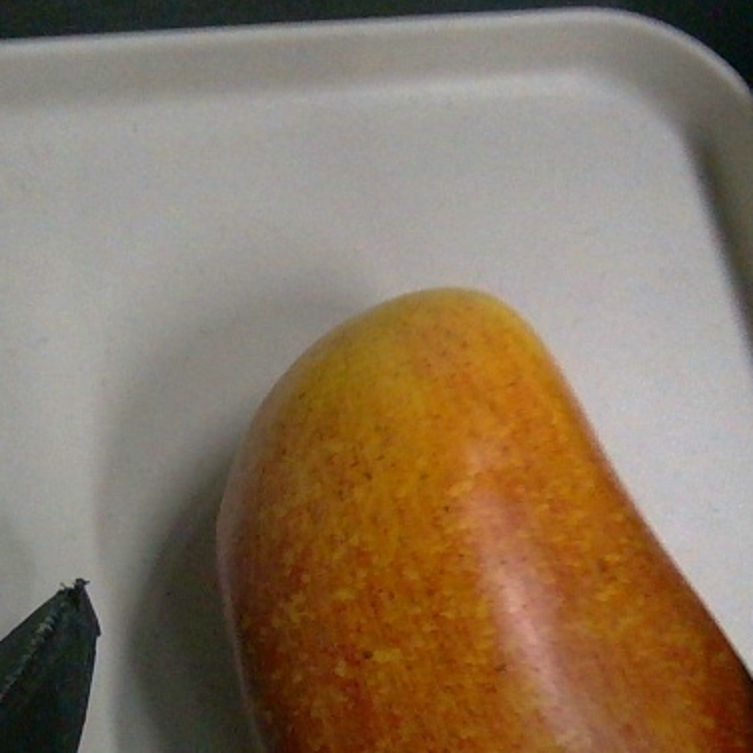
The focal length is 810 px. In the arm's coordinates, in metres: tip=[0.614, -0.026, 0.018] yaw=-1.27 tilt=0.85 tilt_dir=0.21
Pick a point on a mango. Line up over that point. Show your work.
Mango: pixel (491, 623)
Going straight down, the gripper lands at: (421, 620)
Gap right in the image ≈ 0.003 m
Gap up in the image ≈ -0.002 m
Image right, in the arm's axes = (cos(yaw), sin(yaw)) = (cos(-1.27), sin(-1.27)) = (0.296, -0.955)
Image up, in the arm's axes = (-sin(yaw), cos(yaw)) = (0.955, 0.296)
Move = gap right * image right + gap up * image up = 0.003 * (0.296, -0.955) + (-0.002) * (0.955, 0.296) = (-0.001, -0.003) m
Goal = tip + move = (0.614, -0.026) + (-0.001, -0.003) = (0.613, -0.029) m
Distance to move = sqrt((-0.001)^2 + (-0.003)^2) = 0.003 m
Lined up before moving (within 0.02 m)? 0.003 < 0.02, so yes
